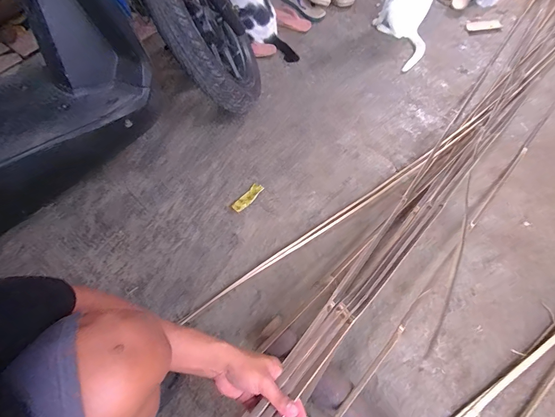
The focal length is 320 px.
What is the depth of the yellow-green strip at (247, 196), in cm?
88.0
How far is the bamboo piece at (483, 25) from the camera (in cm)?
133.1
